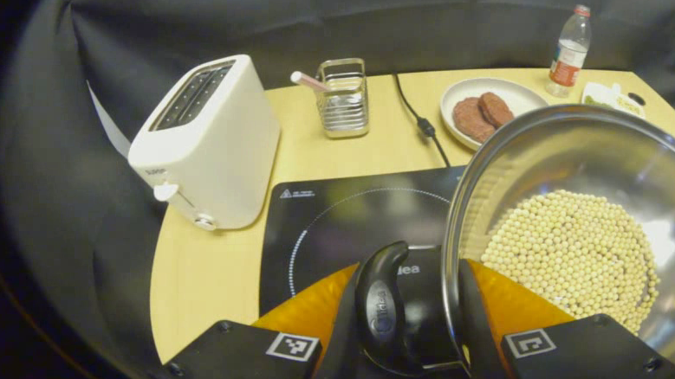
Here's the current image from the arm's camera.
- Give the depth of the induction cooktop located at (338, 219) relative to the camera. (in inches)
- Roughly 12.2 inches.
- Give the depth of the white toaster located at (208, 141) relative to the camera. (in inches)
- Roughly 10.9 inches.
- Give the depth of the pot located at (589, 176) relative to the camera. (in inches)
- Roughly 6.8 inches.
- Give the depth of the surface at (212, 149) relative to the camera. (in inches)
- Roughly 11.3 inches.
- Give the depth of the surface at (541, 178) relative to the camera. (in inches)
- Roughly 7.3 inches.
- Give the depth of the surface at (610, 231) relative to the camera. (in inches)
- Roughly 5.9 inches.
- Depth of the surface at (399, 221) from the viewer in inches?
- Roughly 11.5 inches.
